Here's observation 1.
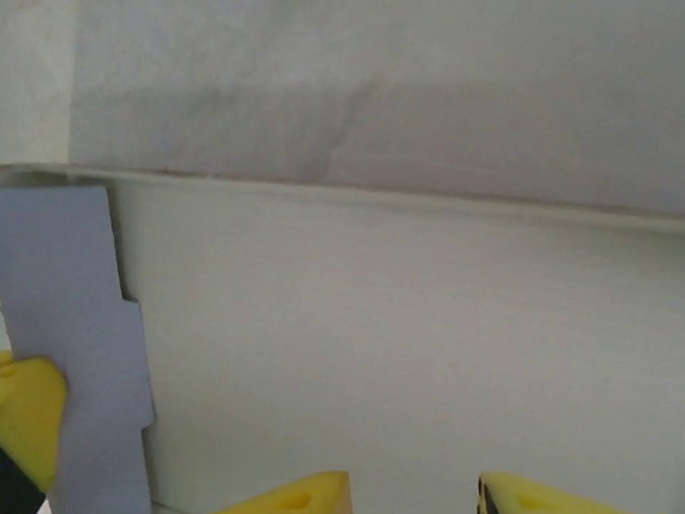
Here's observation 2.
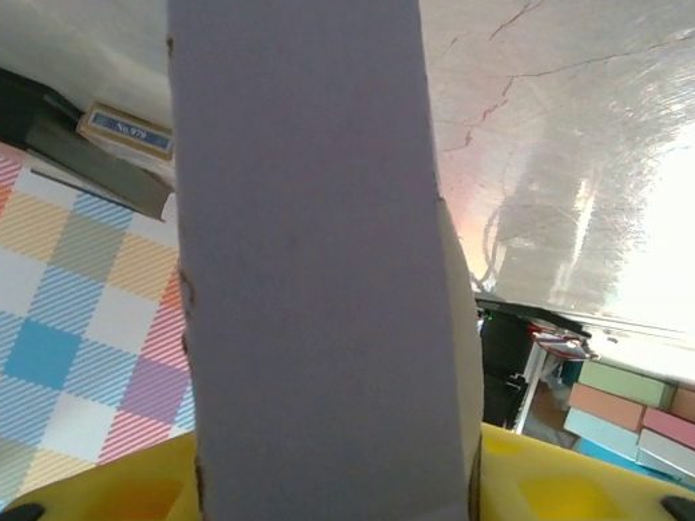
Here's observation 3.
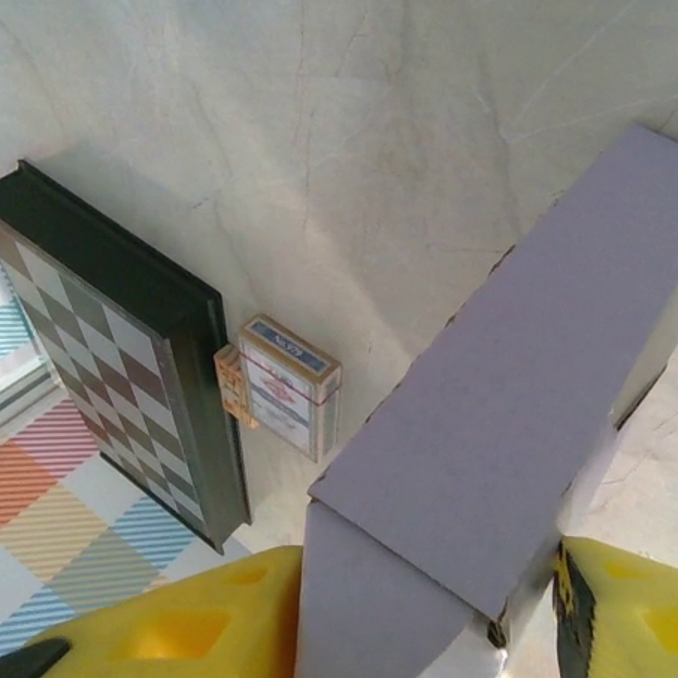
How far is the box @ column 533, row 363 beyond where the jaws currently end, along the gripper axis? 21 millimetres
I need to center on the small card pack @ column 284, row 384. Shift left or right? left
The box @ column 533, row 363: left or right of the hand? right
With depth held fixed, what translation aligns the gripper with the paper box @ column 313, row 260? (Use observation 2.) left 5 millimetres and up 44 millimetres
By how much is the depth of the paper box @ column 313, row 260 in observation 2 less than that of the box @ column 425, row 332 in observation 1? 91 millimetres
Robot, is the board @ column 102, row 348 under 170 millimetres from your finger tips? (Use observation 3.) no
